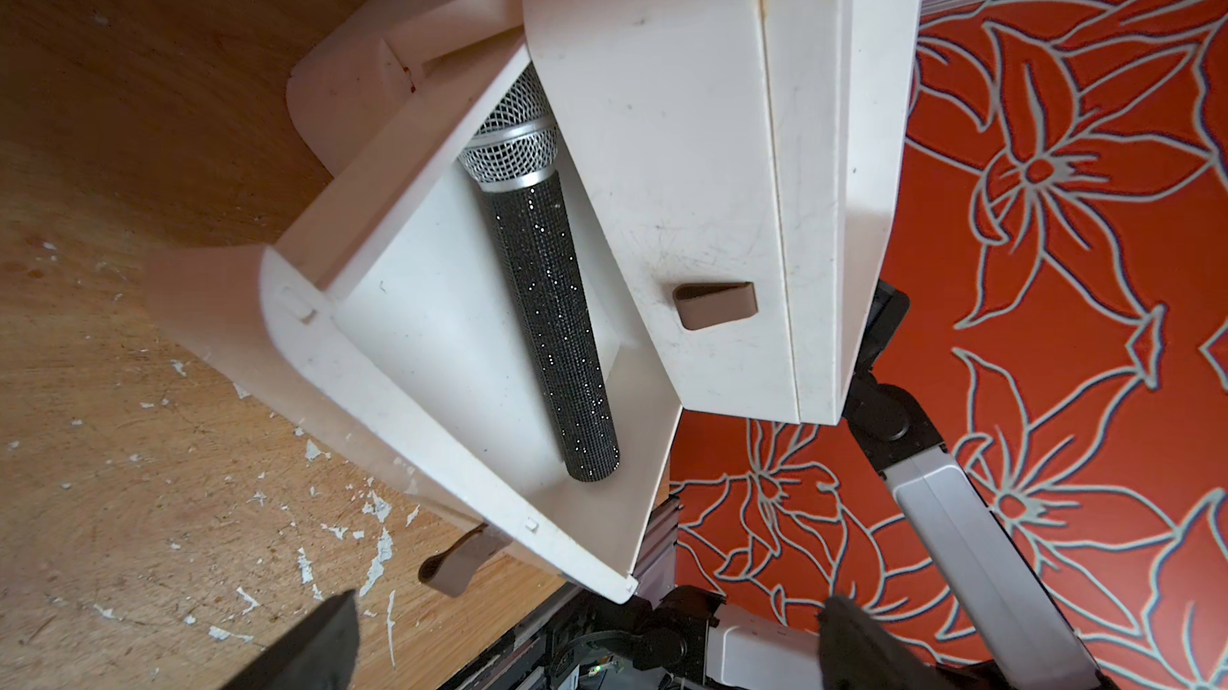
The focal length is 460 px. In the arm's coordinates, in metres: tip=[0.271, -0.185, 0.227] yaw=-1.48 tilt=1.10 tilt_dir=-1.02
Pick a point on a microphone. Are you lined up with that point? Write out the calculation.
Microphone: pixel (508, 158)
Going straight down, the gripper lands at: (161, 466)
Gap right in the image ≈ 0.080 m
Gap up in the image ≈ 0.124 m
Image right, in the arm's axes = (cos(yaw), sin(yaw)) = (cos(-1.48), sin(-1.48)) = (0.091, -0.996)
Image up, in the arm's axes = (-sin(yaw), cos(yaw)) = (0.996, 0.091)
Move = gap right × image right + gap up × image up = 0.080 × (0.091, -0.996) + 0.124 × (0.996, 0.091) = (0.131, -0.068) m
Target = tip + move = (0.271, -0.185) + (0.131, -0.068) = (0.402, -0.253) m
Length of the move = √(0.131² + (-0.068)²) = 0.148 m
Lined up (within 0.02 m)? 0.148 ≥ 0.02, so no
